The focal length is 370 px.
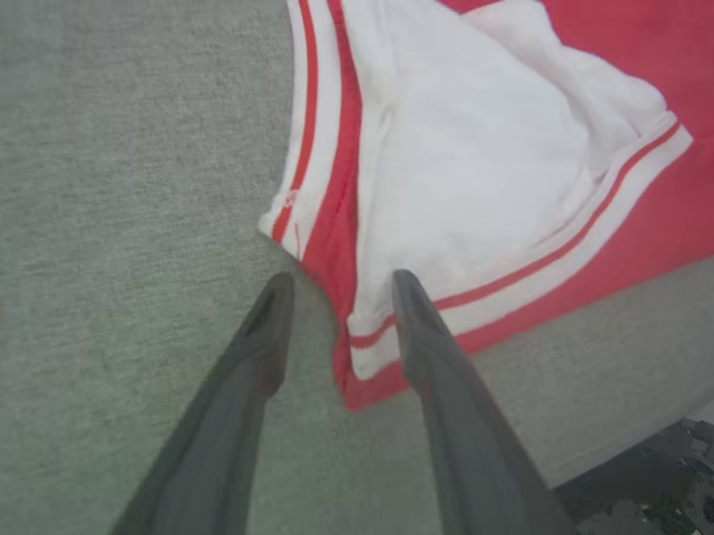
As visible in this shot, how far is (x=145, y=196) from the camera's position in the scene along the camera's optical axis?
0.355ft

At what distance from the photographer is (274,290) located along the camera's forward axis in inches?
3.82

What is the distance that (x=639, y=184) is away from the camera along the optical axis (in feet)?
0.467

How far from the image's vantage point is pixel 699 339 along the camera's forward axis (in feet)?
0.514

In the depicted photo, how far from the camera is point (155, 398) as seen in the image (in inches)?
4.04

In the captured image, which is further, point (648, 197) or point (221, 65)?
point (648, 197)

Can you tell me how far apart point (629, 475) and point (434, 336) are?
48.6 centimetres

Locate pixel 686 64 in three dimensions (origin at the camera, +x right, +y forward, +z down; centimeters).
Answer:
(16.7, 17.2, -10.3)

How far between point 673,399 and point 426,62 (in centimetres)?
17.3

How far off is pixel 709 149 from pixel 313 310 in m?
0.191

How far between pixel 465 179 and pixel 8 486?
0.520 feet

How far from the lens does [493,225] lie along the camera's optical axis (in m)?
0.124

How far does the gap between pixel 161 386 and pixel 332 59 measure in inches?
4.68

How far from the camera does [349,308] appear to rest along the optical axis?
11.4 centimetres

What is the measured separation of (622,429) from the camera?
14.5 centimetres

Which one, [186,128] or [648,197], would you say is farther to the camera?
[648,197]

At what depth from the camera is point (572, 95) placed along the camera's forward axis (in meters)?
0.136

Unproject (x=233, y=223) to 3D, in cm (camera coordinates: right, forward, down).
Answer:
(-3.8, 11.3, -1.4)

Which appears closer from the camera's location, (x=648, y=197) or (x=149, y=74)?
(x=149, y=74)

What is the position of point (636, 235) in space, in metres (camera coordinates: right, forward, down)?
(0.112, 0.142, -0.013)

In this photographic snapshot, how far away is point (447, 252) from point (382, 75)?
6.4 centimetres
